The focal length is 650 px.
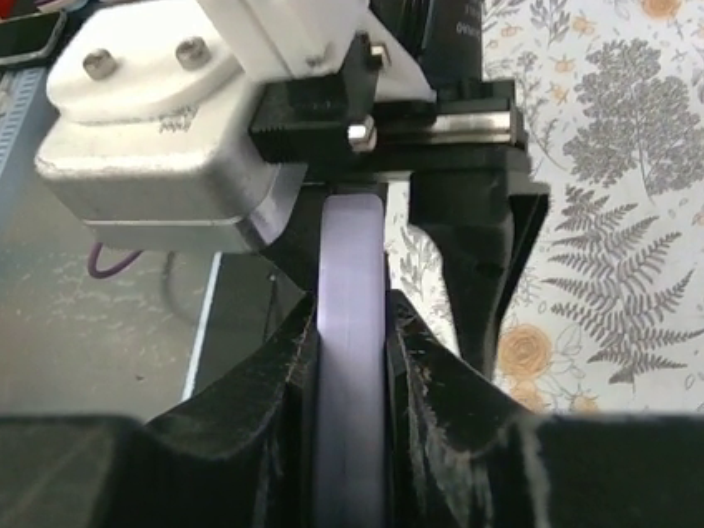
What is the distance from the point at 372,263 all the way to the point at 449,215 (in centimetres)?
4.0

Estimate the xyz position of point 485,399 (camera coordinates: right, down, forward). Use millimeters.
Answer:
(17, 17, 85)

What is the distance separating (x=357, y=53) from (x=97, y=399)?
53.7 centimetres

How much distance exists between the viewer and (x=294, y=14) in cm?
10.5

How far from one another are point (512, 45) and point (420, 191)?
18.88 inches

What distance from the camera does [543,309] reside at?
473mm

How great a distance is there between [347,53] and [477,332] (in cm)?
11.6

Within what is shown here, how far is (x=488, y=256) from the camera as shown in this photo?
0.179 m

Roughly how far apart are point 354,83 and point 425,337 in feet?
0.158

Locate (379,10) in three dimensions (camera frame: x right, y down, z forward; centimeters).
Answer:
(0.7, -6.9, 17.4)

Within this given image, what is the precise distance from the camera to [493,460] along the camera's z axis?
0.132 ft

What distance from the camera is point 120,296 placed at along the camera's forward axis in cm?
62.4

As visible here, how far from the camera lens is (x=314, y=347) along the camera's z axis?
0.362 feet

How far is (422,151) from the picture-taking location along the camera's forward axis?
0.154 meters

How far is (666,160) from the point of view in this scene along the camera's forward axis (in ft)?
1.588

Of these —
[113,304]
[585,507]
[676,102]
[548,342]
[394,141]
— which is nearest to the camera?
[585,507]

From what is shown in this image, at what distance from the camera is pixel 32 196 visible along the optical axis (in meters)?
0.734

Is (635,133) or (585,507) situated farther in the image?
(635,133)

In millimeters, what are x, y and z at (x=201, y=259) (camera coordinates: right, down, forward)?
(-139, -4, 605)

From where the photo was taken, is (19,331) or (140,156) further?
(19,331)

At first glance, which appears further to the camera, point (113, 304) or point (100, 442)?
point (113, 304)

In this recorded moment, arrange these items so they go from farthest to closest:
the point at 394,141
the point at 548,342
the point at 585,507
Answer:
the point at 548,342
the point at 394,141
the point at 585,507

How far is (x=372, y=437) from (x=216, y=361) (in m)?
0.463
